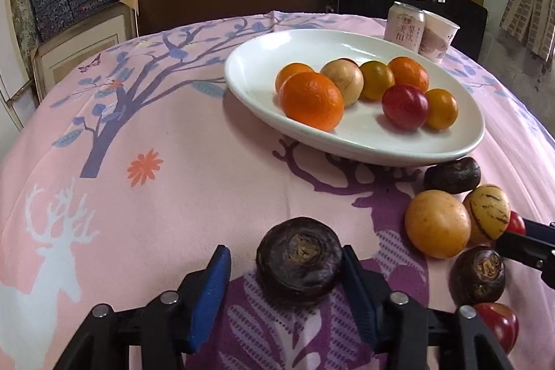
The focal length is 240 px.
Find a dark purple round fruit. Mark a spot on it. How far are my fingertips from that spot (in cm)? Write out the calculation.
Where the fingertips would meet: at (282, 254), depth ≈ 13.1 cm
Dark purple round fruit: at (299, 256), depth ≈ 10.2 cm
Ahead = object depth - fingertip depth = 10.2 - 13.1 = -2.9 cm
Right of the fingertips ≈ 0.7 cm
Down from the fingertips ≈ -0.7 cm
Total distance = √(ahead² + right² + down²) = √((-2.9)² + 0.7² + (-0.7)²) = 3.1 cm
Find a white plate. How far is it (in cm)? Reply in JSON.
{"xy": [361, 134], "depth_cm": 17.8}
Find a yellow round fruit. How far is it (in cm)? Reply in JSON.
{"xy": [436, 218], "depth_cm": 11.3}
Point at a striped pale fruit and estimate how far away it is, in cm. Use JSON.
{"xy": [486, 204], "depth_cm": 11.4}
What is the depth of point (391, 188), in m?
0.155
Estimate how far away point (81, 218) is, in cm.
13.4
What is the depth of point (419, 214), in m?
0.121
